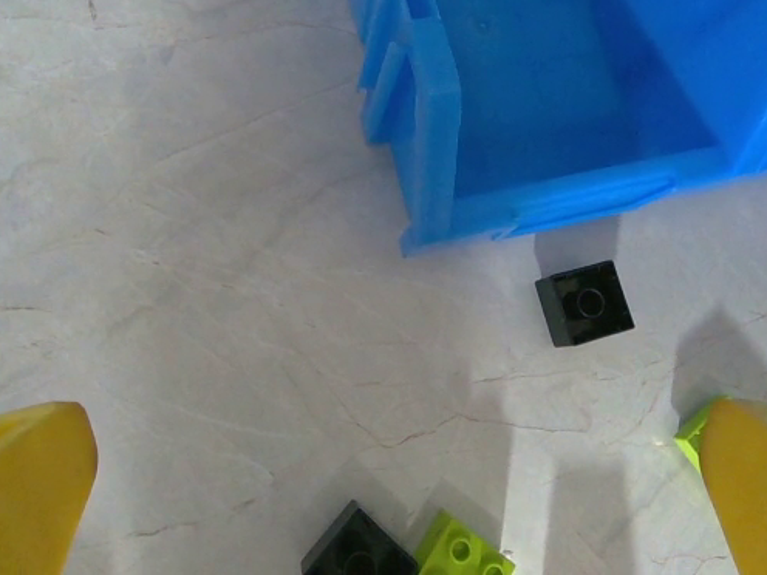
The span of the small black cube at column 583, row 303 from edge to edge is 35mm.
Out of the blue tray at column 605, row 19 and the green lego at column 450, row 551, closest to the camera is the green lego.
